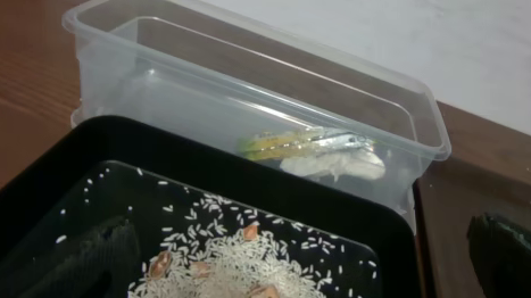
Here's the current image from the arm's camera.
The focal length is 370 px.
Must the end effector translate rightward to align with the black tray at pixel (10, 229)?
No
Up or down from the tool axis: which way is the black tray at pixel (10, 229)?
down
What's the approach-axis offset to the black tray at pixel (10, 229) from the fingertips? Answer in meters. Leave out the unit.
0.090
